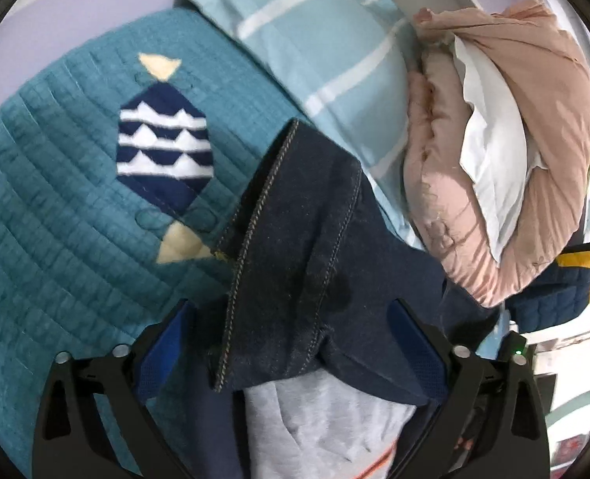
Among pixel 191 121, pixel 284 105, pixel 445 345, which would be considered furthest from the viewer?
pixel 284 105

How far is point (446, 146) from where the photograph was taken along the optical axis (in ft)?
0.693

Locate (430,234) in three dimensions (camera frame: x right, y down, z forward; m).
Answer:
(0.193, -0.005, 0.305)

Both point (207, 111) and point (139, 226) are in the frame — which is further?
point (207, 111)

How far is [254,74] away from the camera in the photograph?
0.172 metres

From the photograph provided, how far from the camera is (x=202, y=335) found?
110 mm

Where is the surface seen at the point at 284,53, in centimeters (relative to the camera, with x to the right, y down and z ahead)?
(-0.8, -16.3, 16.6)

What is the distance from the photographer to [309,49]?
0.167 metres

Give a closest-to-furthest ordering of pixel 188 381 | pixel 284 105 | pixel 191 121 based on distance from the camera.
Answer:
pixel 188 381 < pixel 191 121 < pixel 284 105

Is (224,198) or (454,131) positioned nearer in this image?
(224,198)

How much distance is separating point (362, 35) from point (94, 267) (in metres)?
0.308

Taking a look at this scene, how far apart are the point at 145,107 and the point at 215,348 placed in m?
0.144

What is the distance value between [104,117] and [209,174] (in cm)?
7.6

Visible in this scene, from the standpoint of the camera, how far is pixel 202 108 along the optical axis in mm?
138

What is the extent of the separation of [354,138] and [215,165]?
154 millimetres

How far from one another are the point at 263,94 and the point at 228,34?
3.11 inches

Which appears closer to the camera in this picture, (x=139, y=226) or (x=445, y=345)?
(x=445, y=345)

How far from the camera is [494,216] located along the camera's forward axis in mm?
236

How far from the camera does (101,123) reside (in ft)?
0.283

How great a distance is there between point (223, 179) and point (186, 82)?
0.261ft

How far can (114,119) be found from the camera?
94 millimetres

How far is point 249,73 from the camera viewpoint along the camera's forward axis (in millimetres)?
168

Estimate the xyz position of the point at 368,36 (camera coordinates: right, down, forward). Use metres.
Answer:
(0.086, -0.233, 0.195)
